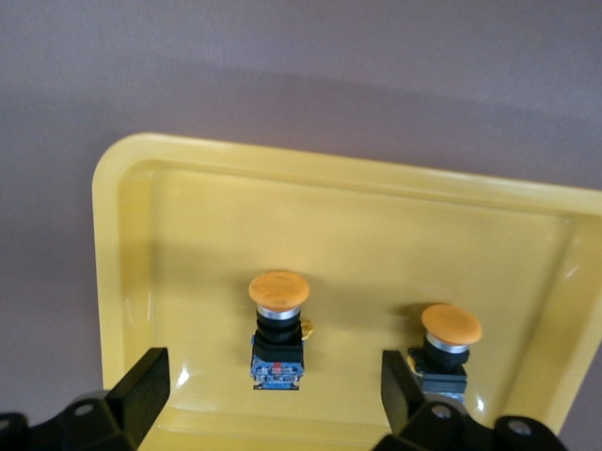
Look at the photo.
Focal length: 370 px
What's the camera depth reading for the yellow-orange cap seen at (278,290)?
The camera is 23.2 cm from the yellow-orange cap seen at (278,290).
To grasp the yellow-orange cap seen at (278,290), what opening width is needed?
Looks like 3.8 cm.
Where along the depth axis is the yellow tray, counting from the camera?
It's about 24.8 cm away.
